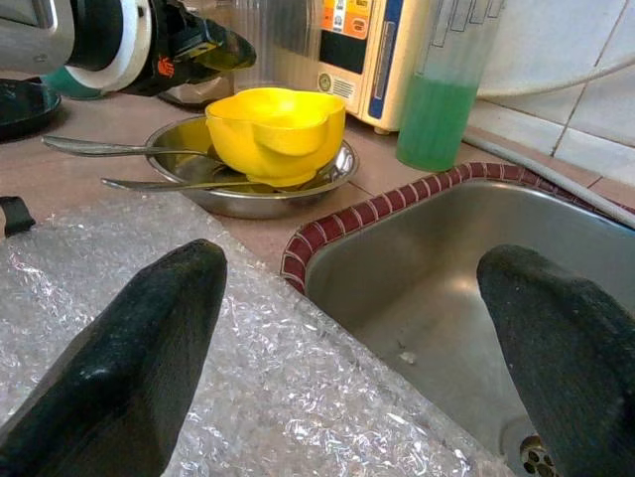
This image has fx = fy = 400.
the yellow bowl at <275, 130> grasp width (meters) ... 0.096
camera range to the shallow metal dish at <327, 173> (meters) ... 0.326
